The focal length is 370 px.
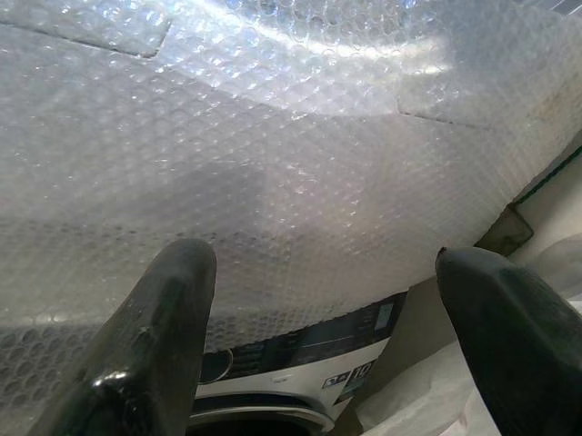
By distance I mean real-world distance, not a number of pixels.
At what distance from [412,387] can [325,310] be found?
275 millimetres

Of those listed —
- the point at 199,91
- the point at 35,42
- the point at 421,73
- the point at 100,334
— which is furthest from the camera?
the point at 421,73

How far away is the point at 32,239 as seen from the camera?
0.651ft

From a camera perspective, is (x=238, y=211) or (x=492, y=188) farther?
(x=492, y=188)

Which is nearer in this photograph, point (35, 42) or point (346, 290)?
point (35, 42)

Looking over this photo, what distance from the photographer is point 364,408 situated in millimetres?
653

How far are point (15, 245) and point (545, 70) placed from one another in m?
0.358

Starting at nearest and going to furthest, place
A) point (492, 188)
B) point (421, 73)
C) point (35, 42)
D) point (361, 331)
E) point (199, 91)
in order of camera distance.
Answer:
point (35, 42), point (199, 91), point (421, 73), point (492, 188), point (361, 331)

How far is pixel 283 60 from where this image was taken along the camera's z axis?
192 millimetres

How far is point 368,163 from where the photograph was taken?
241 millimetres

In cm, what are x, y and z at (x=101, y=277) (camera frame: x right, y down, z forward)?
(-12.1, 3.5, 23.2)

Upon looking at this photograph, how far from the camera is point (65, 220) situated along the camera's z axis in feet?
0.652

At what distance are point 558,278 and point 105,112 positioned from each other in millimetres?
477

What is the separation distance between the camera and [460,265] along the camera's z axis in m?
0.088

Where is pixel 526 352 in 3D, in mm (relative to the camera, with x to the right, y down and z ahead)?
(43, 24, 66)

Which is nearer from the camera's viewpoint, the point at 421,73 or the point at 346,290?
the point at 421,73

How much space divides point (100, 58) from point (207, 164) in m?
0.071

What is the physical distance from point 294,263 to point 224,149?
0.115 metres

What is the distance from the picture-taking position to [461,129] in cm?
25.8

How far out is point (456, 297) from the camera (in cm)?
9.0

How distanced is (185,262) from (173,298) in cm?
1.3

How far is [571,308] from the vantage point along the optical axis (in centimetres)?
6.8

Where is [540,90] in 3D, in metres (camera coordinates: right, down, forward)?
(0.186, -0.100, 0.269)
